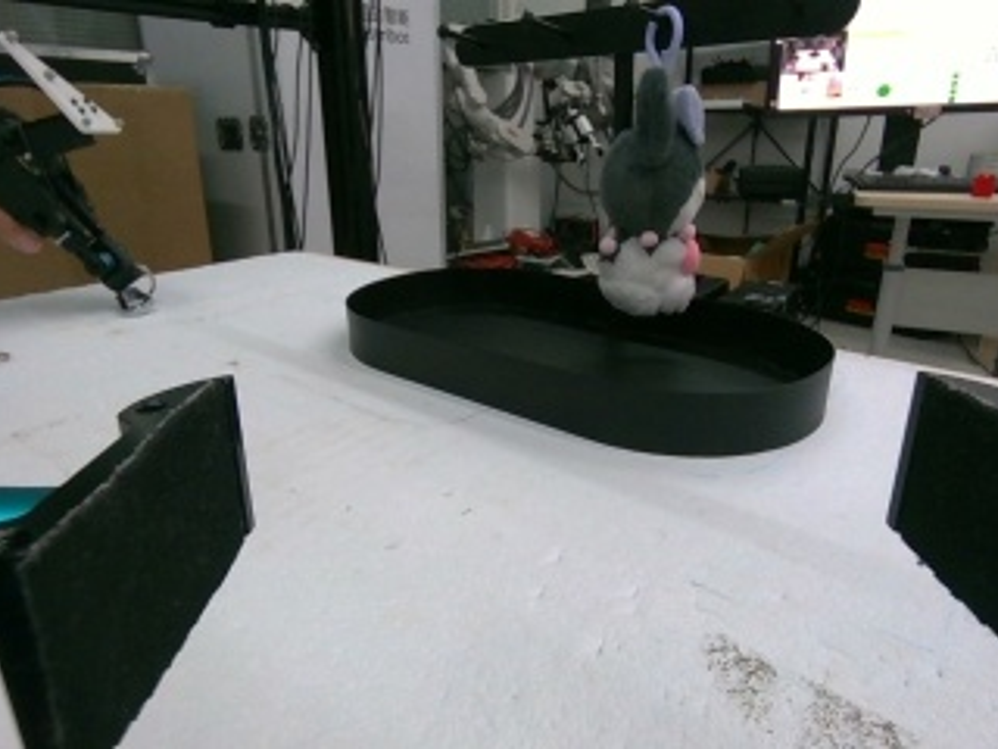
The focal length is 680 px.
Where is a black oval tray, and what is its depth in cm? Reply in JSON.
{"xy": [475, 326], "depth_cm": 47.1}
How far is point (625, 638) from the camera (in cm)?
18.7
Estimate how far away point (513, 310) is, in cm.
49.4
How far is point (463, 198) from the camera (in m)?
3.20
